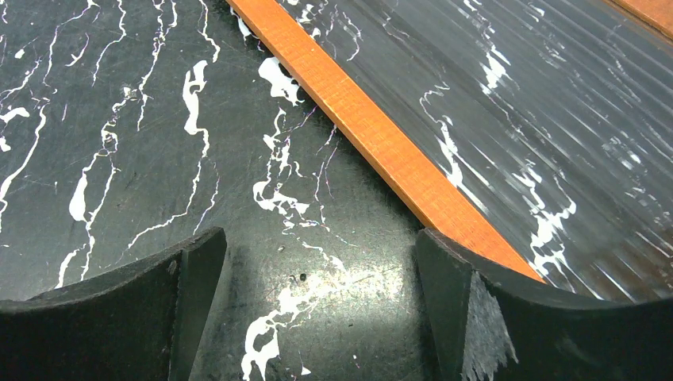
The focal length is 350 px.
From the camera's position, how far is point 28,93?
0.688ft

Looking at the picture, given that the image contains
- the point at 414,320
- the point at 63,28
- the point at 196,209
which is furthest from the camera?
the point at 63,28

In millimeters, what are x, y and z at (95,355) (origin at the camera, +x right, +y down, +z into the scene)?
(-48, 32, 68)

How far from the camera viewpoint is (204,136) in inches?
7.62

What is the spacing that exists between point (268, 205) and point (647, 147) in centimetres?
19.9

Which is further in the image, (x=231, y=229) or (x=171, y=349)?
(x=231, y=229)

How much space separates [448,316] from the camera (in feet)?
0.358

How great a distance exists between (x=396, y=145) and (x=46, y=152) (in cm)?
19.6

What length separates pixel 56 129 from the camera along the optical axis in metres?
0.199

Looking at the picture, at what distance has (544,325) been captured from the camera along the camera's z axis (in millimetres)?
60

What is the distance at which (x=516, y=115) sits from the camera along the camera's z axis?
18.8 cm

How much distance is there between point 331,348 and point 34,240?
0.161 metres

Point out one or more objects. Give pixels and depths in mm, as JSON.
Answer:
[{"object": "orange wooden rack rail", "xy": [374, 135], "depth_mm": 162}]

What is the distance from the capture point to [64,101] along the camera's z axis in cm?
20.7

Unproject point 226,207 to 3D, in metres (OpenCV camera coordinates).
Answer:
(-0.057, 0.007, 0.177)

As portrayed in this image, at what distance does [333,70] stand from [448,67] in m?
0.072

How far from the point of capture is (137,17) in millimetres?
230

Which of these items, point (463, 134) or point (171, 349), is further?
point (463, 134)
